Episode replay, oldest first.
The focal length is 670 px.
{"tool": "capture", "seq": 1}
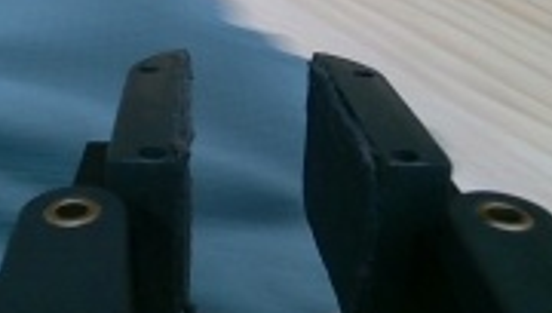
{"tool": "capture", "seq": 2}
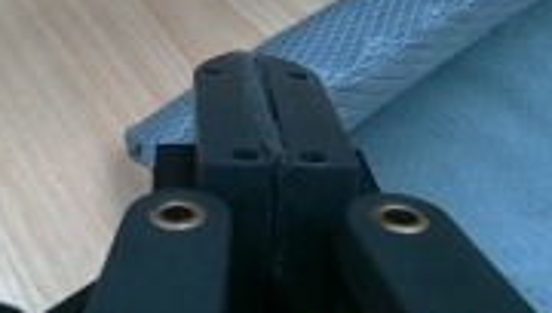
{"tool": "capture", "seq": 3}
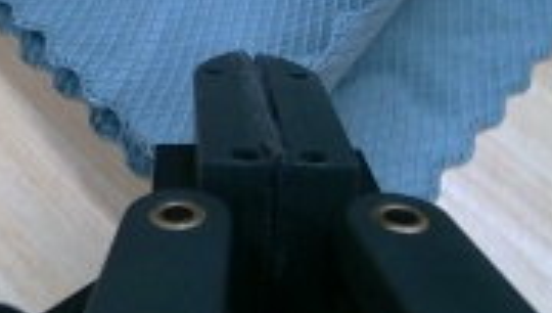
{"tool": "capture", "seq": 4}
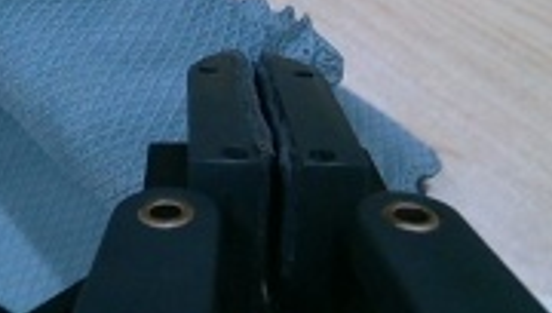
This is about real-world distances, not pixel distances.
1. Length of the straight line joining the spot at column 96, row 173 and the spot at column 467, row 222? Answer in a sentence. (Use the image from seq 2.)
The distance separating the spot at column 96, row 173 and the spot at column 467, row 222 is roughly 91 millimeters.
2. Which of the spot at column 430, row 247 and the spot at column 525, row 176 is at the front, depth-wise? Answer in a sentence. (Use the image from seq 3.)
From the camera's viewpoint, the closer of the spot at column 430, row 247 and the spot at column 525, row 176 is the spot at column 430, row 247.
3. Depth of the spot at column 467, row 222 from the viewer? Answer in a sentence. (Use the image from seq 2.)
Relative to the camera, the spot at column 467, row 222 sits at a depth of 167 millimeters.
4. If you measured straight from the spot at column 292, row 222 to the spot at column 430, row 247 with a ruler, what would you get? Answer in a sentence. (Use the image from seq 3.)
The distance from the spot at column 292, row 222 to the spot at column 430, row 247 is 17 millimeters.
